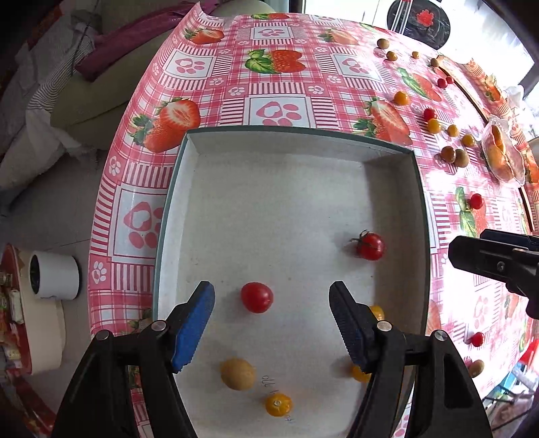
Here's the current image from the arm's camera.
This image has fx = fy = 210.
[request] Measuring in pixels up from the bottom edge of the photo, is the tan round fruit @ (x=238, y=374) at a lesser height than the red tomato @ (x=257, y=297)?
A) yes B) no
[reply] A
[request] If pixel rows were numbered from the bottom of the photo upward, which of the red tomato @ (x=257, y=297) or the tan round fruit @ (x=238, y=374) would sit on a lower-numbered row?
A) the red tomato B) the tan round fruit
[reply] B
